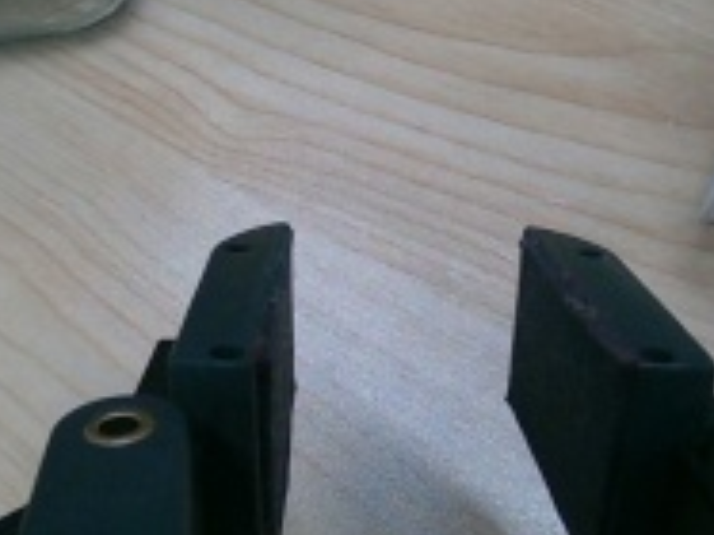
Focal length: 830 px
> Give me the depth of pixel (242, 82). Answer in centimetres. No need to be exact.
18 cm.
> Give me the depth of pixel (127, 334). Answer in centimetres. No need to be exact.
14 cm.
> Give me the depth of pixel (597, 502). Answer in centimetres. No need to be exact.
8 cm.
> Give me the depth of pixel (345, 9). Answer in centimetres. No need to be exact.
19 cm.
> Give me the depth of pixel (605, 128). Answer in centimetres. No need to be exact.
17 cm.
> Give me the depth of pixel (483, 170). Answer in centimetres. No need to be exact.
16 cm.
